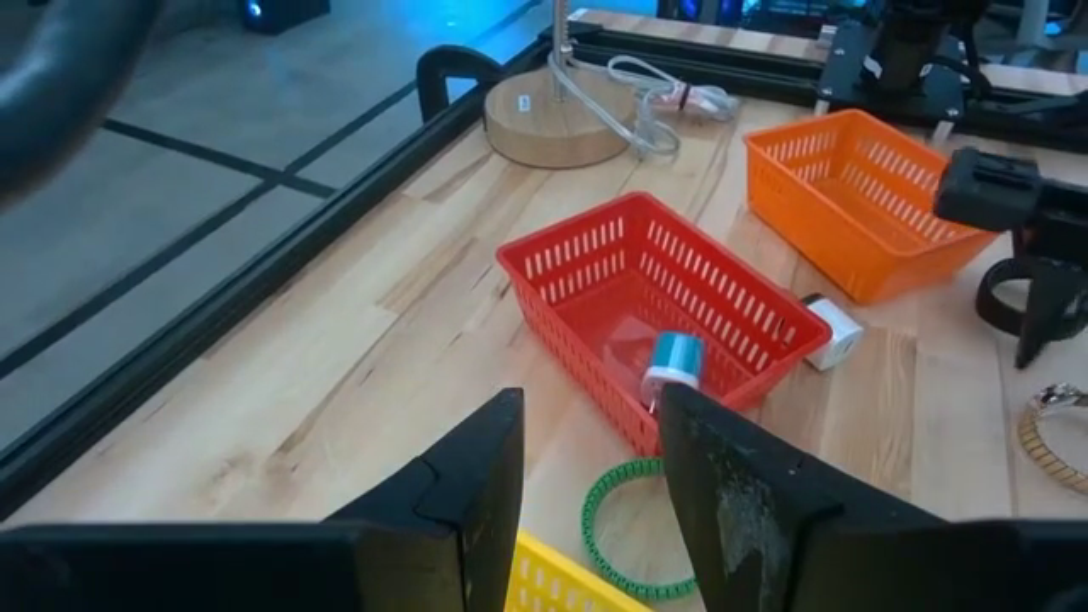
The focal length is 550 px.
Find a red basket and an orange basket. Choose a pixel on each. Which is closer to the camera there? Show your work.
Red basket: at (624, 277), depth ≈ 38.1 cm
Orange basket: at (844, 177), depth ≈ 44.7 cm
Compare the depths: 38.1 < 44.7
Closer to the camera: red basket
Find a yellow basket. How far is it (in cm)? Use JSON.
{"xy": [553, 587], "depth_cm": 20.4}
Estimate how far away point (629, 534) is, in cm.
26.1
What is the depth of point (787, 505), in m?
0.06
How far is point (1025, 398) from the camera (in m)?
0.31
